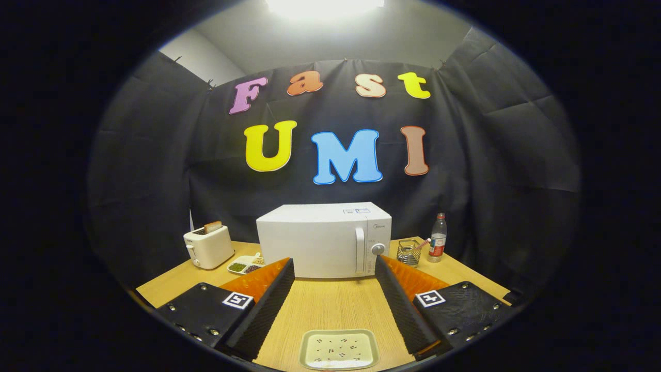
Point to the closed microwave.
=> (324,238)
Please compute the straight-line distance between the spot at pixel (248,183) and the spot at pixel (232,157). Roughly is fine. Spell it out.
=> twenty centimetres
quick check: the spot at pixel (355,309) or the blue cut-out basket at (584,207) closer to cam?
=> blue cut-out basket not found
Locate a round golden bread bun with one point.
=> no round golden bread bun visible
